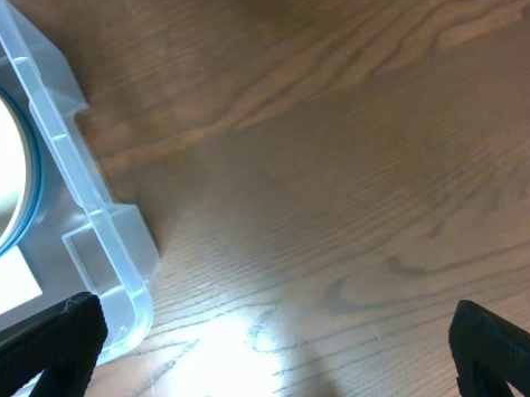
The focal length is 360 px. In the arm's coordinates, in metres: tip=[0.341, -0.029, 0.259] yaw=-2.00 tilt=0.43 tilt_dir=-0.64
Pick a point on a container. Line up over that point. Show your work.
Container: at (87, 247)
Going straight down, the gripper lands at: (248, 226)
Offset right in the picture ≈ -0.153 m
Offset up in the picture ≈ -0.021 m
Picture right, in the arm's axes = (cos(yaw), sin(yaw)) = (cos(-2.00), sin(-2.00)) = (-0.416, -0.909)
Picture up, in the arm's axes = (-sin(yaw), cos(yaw)) = (0.909, -0.416)
Move = offset right · picture right + offset up · picture up = -0.153 · (-0.416, -0.909) + (-0.021) · (0.909, -0.416) = (0.045, 0.148) m
Goal = tip + move = (0.341, -0.029) + (0.045, 0.148) = (0.386, 0.119) m
Length of the move = √(0.045² + 0.148²) = 0.155 m
Lined up to begin with (within 0.02 m)? 0.155 ≥ 0.02, so no
